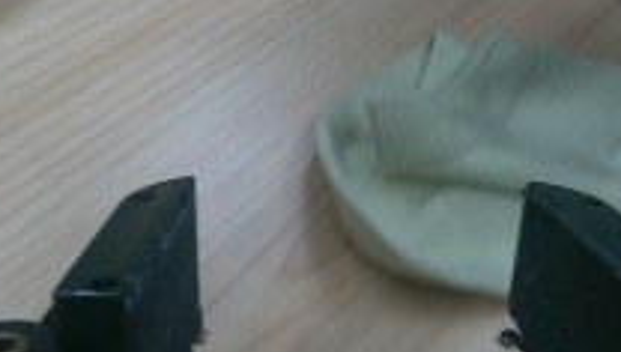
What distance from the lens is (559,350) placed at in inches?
3.44

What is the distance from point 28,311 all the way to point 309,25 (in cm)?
11.8

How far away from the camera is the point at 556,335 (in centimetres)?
8.9

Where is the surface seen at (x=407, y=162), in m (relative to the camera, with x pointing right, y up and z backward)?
(0.024, 0.003, -0.164)

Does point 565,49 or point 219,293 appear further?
point 565,49

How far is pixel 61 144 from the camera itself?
0.162m

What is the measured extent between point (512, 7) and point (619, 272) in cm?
17.0

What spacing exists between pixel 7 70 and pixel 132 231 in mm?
111

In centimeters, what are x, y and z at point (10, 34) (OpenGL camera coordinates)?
(-8.4, 4.0, -18.1)

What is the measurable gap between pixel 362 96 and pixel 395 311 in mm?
60

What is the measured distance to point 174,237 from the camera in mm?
88

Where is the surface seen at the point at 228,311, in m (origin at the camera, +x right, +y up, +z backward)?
(-0.018, -0.030, -0.144)

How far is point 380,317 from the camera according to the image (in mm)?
149

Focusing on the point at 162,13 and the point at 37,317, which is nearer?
the point at 37,317

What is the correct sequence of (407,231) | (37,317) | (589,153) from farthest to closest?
1. (589,153)
2. (407,231)
3. (37,317)

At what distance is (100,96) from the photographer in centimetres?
17.3

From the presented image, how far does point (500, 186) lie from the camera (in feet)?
0.550

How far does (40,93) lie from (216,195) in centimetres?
5.6

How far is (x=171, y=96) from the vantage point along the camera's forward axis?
0.582ft

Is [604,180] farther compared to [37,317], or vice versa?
[604,180]

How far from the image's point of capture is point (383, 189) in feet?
0.537

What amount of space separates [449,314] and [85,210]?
9.0cm

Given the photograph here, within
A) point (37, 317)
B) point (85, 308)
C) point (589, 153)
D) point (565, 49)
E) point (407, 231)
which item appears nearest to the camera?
point (85, 308)
